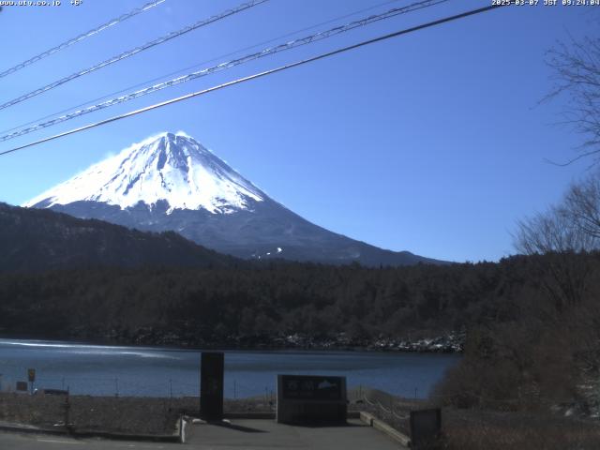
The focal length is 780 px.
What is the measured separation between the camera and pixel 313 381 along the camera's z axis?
1966 cm

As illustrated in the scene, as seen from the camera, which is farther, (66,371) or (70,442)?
(66,371)

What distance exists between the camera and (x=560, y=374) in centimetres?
3241

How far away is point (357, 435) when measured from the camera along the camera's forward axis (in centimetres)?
1734

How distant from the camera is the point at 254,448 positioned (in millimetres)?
15328

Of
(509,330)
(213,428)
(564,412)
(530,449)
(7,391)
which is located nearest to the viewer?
(530,449)

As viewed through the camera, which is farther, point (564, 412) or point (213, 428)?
point (564, 412)

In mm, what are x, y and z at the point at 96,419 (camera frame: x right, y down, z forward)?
(-4963, 4735, 18922)

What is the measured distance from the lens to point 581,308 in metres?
34.2

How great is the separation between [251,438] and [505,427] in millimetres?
5629

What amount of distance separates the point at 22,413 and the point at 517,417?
42.5ft

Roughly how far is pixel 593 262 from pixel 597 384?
1437 centimetres

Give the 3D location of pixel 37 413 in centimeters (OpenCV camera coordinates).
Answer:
(-665, 478, 1967)

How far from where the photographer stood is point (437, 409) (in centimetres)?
1477

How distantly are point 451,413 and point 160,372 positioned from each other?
41454 millimetres

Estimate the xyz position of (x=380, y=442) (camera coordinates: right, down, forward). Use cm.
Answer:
(167, 455, 1622)

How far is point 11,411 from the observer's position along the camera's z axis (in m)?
20.1

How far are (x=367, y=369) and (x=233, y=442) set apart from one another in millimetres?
58453

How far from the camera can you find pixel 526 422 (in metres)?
19.1

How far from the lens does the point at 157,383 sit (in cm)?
4875

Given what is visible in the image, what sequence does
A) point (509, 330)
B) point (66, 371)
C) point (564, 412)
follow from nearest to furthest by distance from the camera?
point (564, 412) < point (509, 330) < point (66, 371)

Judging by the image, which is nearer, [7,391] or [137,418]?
[137,418]

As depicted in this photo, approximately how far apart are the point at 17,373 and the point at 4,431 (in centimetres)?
4316
